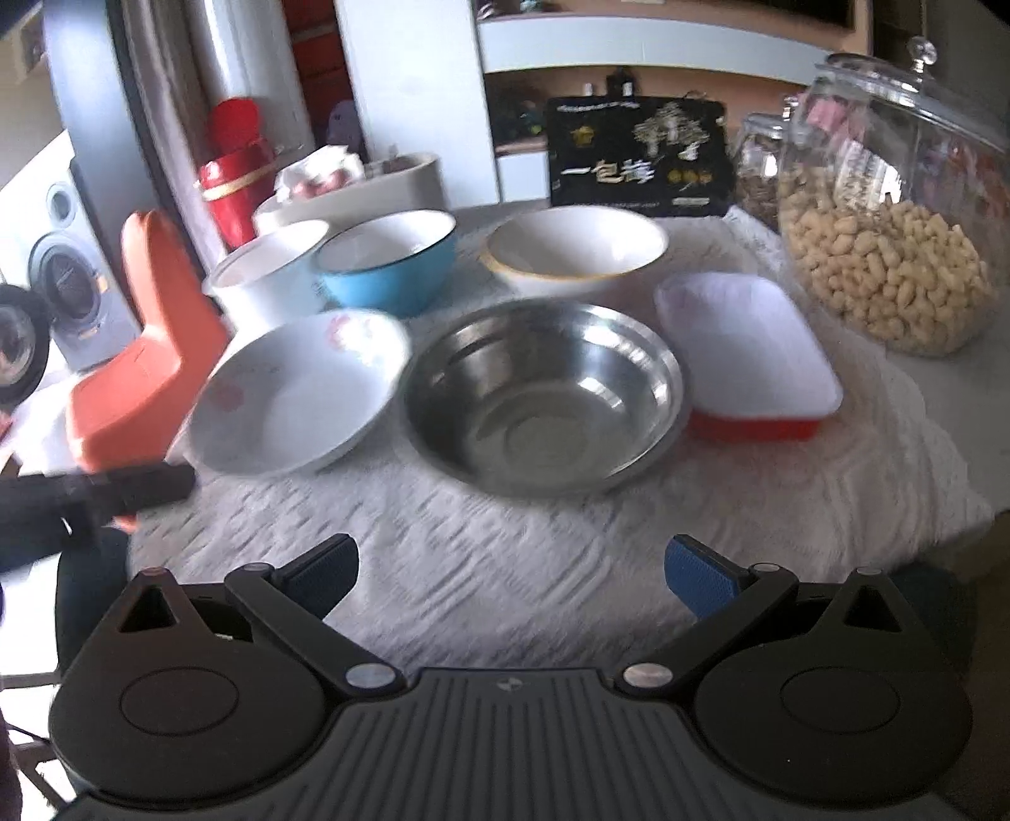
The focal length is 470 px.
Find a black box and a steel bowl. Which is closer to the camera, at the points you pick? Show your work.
Black box: at (636, 154), depth ≈ 49.4 cm
Steel bowl: at (543, 394), depth ≈ 32.0 cm
Compare the depths: 32.0 < 49.4
Answer: steel bowl
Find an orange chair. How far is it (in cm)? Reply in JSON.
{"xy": [145, 355], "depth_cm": 71.8}
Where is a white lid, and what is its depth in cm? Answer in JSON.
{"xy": [747, 355], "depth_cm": 33.6}
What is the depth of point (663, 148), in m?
0.487
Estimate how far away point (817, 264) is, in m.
0.340
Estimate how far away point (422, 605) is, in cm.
23.1
